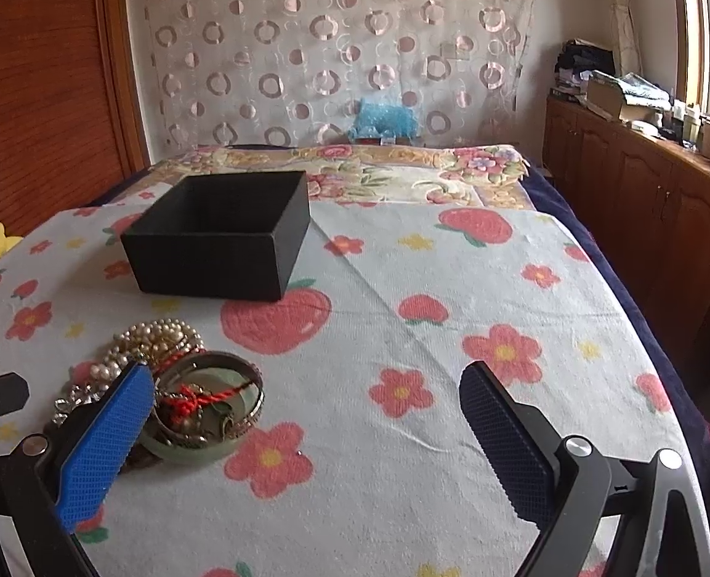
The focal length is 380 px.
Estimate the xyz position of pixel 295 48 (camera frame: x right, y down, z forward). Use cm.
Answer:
(-29.5, -131.3, 176.3)

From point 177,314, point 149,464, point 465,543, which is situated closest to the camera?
point 465,543

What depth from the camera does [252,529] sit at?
14.3cm

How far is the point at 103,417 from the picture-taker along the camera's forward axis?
7.2 centimetres

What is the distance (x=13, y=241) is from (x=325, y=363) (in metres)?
0.75

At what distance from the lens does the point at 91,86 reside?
3.086 feet

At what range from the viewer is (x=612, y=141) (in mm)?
1281

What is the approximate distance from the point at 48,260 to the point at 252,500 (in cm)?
37.1

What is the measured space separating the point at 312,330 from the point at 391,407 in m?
0.08

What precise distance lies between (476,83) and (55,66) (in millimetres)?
1981

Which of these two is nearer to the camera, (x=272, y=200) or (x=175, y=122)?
(x=272, y=200)

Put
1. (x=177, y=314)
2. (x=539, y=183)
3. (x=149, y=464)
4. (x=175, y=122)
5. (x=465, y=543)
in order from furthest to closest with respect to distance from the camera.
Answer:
(x=175, y=122) > (x=539, y=183) > (x=177, y=314) > (x=149, y=464) > (x=465, y=543)

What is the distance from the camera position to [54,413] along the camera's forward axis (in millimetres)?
176

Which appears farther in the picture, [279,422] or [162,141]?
[162,141]

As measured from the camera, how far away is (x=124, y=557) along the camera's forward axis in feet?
0.39

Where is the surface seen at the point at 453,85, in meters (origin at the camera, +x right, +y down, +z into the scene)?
(0.577, -1.102, 1.837)

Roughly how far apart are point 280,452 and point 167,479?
2.39 inches

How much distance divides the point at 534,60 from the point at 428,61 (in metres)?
0.64

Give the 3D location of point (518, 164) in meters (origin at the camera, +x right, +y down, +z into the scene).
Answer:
(0.603, -0.432, 1.235)

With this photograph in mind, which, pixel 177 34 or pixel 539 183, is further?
pixel 177 34

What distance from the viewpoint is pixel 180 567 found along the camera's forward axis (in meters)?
0.12

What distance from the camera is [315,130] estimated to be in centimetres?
205.4

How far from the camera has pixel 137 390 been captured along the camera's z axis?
0.09m
